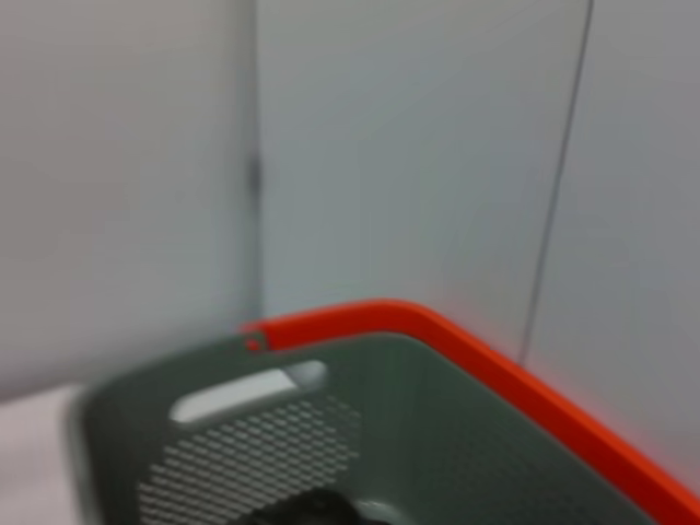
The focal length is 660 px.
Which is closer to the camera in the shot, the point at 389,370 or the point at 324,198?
the point at 389,370

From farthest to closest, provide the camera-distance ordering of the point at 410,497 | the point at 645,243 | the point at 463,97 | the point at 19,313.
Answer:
the point at 19,313, the point at 410,497, the point at 463,97, the point at 645,243

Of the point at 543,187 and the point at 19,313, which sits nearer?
the point at 543,187

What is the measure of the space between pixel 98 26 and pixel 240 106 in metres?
0.149

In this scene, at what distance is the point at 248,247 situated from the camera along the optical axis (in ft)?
2.465

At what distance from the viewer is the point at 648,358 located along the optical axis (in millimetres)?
358

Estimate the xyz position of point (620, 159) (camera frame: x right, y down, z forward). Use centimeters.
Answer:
(13.7, -5.5, 34.7)

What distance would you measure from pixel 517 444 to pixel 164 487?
0.239 m

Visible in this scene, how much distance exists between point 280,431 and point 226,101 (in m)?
0.342

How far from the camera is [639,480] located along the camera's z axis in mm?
355

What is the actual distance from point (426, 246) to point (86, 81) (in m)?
0.335

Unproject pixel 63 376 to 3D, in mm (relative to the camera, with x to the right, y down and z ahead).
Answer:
(-305, 116, 696)

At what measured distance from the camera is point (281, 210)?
0.691 m

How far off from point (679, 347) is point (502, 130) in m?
0.165

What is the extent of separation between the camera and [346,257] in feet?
1.987

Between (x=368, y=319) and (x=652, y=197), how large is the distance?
0.218m

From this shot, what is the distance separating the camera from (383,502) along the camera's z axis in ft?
1.843

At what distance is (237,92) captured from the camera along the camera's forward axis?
665mm

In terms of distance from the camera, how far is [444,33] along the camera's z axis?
44.2 cm

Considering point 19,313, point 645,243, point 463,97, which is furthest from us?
point 19,313

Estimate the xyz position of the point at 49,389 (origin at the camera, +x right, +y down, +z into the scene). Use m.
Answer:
(-0.318, 0.129, 0.693)

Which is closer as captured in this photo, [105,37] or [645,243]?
[645,243]

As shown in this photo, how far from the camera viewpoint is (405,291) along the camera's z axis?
0.535 metres
